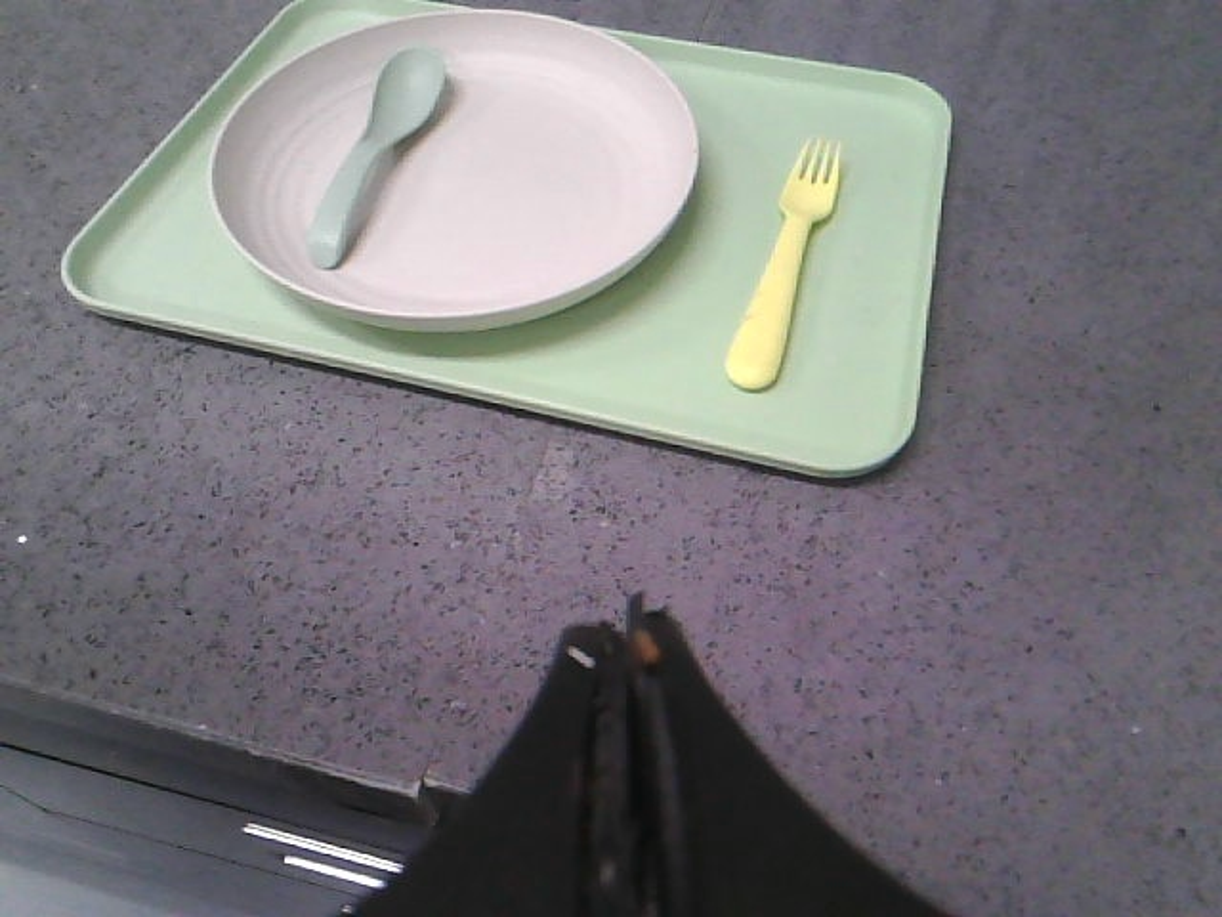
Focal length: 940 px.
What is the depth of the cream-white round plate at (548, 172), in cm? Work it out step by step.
True size ≈ 21.8 cm
Edge pixels: (210, 170), (694, 170)
Size in the image = 694 − 210 = 484 px
Distance from the camera = focal length × true size ÷ size in the image = 940 × 21.8 ÷ 484 = 42.3 cm
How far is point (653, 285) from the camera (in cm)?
42.2
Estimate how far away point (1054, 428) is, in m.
0.375
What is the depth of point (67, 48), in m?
0.534
